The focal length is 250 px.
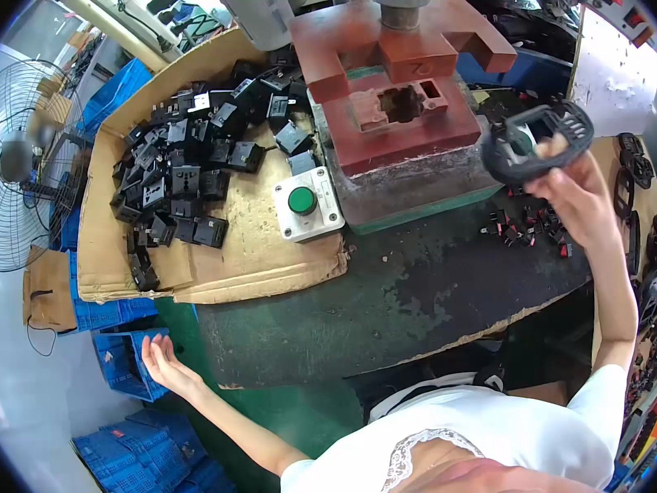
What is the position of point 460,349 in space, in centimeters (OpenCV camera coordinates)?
(23.5, 18.5, 37.9)

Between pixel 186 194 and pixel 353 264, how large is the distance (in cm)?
24.5

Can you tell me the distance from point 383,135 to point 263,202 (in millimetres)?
187

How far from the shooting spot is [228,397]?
1451 mm

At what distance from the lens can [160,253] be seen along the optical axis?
358 millimetres

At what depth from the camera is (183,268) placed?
339mm

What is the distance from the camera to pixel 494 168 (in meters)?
0.15

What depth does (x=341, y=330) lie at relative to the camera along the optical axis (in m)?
0.30

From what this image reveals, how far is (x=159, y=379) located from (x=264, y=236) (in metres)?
0.29

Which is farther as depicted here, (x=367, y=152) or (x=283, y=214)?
(x=283, y=214)

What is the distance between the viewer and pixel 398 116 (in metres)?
0.22

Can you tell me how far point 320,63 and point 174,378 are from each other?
0.43 meters

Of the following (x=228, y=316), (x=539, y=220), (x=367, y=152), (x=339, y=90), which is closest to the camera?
(x=339, y=90)

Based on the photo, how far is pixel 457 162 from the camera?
22.5 centimetres

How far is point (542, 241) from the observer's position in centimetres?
25.3

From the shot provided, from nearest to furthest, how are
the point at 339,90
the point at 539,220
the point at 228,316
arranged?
the point at 339,90 → the point at 539,220 → the point at 228,316

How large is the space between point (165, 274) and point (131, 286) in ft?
0.31

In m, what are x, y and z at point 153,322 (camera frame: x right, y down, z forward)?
(-1.097, 0.473, 1.251)

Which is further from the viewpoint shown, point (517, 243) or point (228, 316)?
point (228, 316)

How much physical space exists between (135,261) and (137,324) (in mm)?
1396

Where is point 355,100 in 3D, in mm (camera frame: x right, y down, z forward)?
(24, -132, 200)

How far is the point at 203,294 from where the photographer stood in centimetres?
33.2
